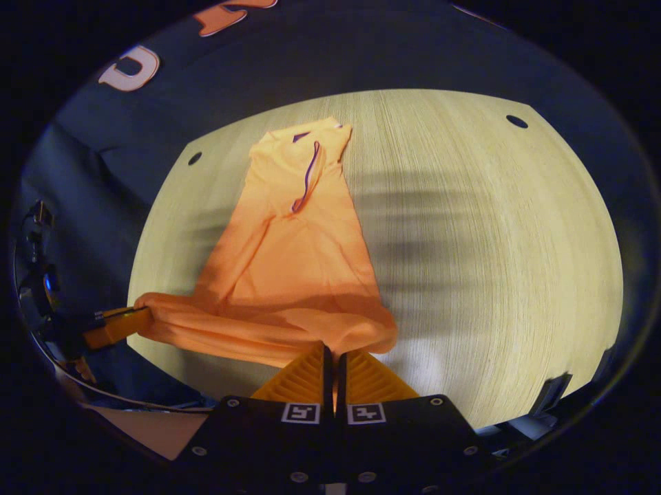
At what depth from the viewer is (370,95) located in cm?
40.1

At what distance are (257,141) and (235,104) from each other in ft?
0.648

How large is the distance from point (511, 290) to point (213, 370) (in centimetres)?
44.3

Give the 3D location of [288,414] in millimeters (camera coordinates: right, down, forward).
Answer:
(-16, 70, 59)

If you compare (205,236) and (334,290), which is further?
(205,236)

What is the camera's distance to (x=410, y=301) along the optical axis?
234 millimetres

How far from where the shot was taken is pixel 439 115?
324mm

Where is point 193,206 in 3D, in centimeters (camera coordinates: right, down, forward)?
(-30.3, -10.5, 41.6)

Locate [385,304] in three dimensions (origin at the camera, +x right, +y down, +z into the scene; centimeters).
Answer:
(6.3, 7.3, 24.0)

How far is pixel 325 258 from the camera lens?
0.897ft

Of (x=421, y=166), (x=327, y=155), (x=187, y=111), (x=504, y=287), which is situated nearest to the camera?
(x=504, y=287)

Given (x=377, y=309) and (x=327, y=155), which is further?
(x=327, y=155)

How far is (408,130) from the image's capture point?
0.327m

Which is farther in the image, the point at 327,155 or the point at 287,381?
the point at 327,155

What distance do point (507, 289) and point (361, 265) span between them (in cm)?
18.8

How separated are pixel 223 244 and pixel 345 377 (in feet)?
1.011

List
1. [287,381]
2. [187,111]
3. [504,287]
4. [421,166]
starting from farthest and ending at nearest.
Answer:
[187,111]
[421,166]
[504,287]
[287,381]

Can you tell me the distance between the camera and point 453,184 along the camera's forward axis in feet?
0.878

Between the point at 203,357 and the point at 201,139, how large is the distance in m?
0.710

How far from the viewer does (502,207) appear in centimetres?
23.4

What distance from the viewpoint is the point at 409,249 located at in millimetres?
256

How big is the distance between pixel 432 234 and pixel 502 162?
0.682ft

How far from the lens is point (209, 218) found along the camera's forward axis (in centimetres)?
37.9
